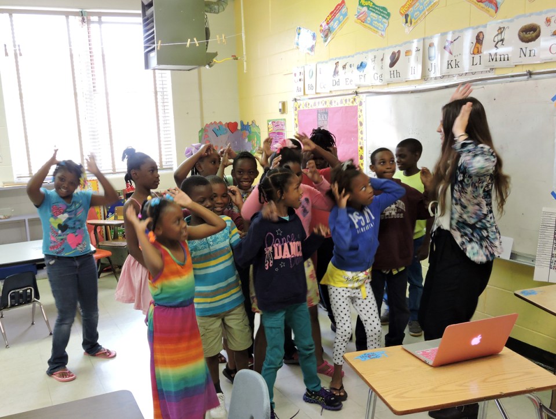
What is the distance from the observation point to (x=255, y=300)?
2381mm

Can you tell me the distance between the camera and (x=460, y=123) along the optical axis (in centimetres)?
204

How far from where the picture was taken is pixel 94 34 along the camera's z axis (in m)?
5.62

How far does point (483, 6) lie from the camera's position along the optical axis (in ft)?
9.66

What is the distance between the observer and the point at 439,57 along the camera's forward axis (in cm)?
328

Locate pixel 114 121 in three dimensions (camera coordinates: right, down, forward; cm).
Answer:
(-203, -109, 587)

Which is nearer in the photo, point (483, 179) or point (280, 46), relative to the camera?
point (483, 179)

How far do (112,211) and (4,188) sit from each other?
1133mm

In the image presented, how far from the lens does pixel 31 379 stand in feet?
9.82

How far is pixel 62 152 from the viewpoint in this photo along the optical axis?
5.65 m

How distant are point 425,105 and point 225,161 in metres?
1.53

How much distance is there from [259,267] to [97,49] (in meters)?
4.58

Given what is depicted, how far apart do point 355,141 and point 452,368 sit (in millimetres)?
2920

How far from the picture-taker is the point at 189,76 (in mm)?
5973

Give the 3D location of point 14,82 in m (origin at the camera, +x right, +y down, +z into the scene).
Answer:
(-2.97, -1.43, 5.30)

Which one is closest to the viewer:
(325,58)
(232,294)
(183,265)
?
(183,265)

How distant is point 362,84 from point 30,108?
3.83 metres

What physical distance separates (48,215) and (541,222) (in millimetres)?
2938

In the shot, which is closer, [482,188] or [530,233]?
[482,188]

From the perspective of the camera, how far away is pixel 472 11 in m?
3.02

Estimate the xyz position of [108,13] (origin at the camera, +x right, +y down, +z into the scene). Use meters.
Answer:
(-2.02, -2.34, 5.63)

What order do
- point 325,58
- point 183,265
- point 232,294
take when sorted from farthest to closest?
1. point 325,58
2. point 232,294
3. point 183,265
